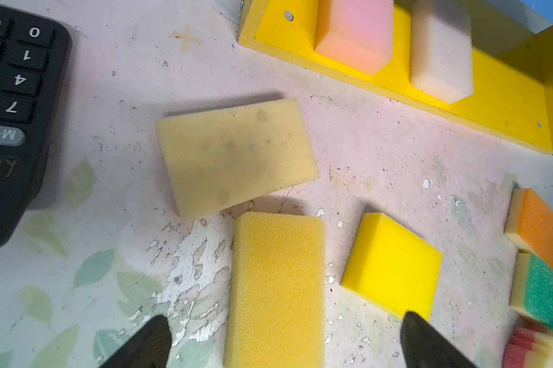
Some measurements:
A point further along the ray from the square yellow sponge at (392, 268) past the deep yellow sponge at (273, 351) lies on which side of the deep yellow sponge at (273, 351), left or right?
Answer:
Left.
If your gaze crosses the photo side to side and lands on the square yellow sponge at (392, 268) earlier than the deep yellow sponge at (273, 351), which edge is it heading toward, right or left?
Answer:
Left.
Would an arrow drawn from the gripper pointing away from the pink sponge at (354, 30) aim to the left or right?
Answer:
Left.
